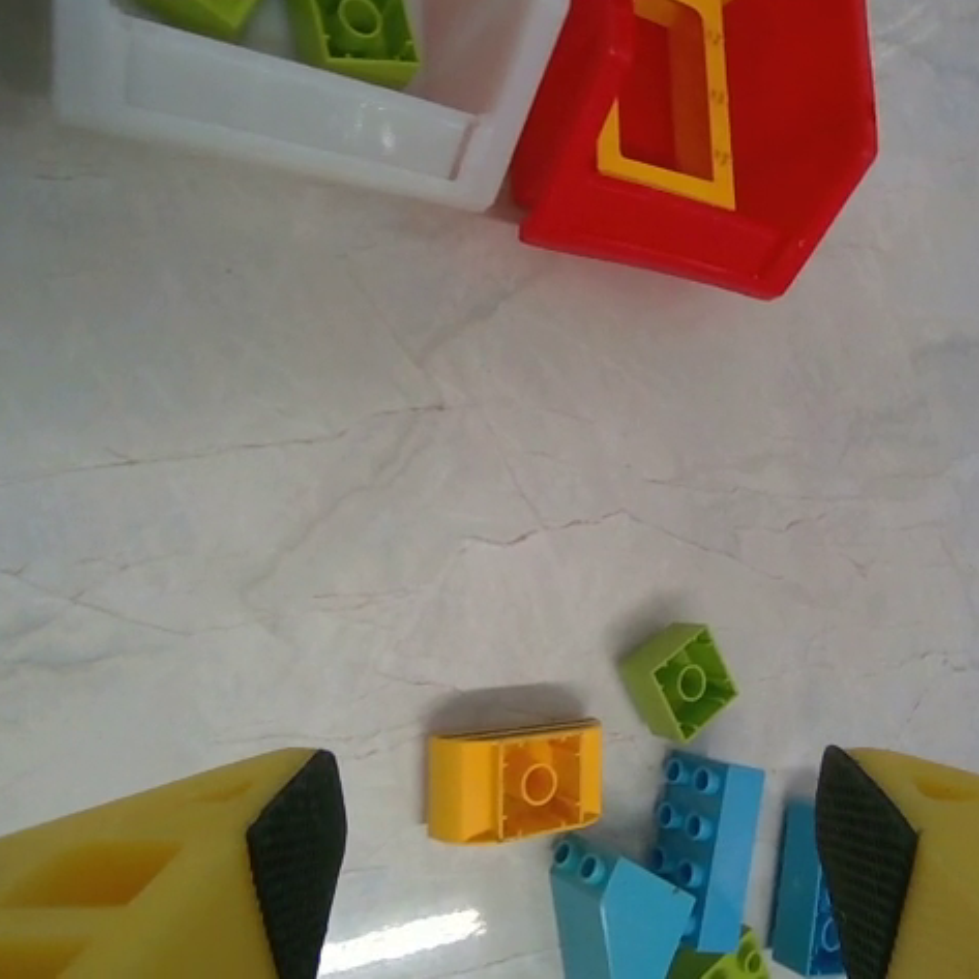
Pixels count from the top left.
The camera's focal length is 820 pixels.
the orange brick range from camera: 258 millimeters
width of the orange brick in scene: 34 millimeters
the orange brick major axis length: 59 millimeters
